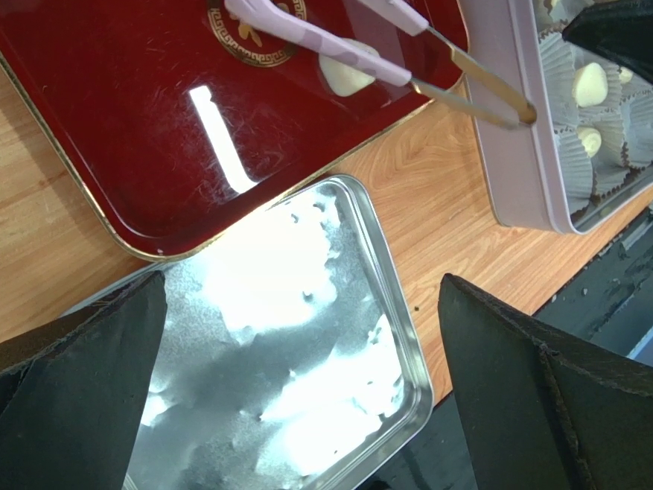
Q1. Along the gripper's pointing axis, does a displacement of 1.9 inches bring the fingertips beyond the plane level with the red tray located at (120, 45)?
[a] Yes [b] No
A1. [b]

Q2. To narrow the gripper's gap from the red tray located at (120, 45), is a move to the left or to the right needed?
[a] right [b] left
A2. [b]

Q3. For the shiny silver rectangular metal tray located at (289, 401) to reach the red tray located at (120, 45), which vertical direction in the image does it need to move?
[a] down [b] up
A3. [b]

